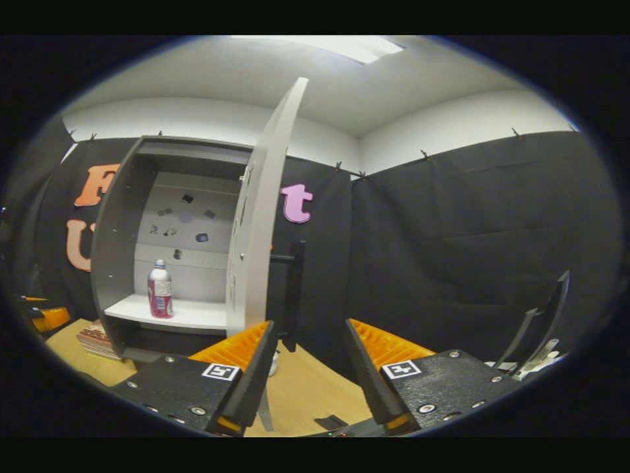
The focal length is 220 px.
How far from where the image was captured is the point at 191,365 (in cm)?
6.3

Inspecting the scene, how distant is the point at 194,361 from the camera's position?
0.217 feet

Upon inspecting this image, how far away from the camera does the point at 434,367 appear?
0.058 meters

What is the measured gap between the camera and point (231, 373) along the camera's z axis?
0.063 metres

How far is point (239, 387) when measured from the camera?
59 mm

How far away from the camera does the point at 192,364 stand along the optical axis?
0.064 metres

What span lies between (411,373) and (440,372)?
0.012 meters

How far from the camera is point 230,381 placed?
5.7cm

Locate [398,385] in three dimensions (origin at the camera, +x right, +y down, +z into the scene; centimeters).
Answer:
(3.1, 6.0, 5.3)

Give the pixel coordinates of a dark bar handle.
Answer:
[294, 292]

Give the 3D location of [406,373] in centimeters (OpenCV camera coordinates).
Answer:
(3.6, 5.9, 5.9)

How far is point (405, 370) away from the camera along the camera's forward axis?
0.061m
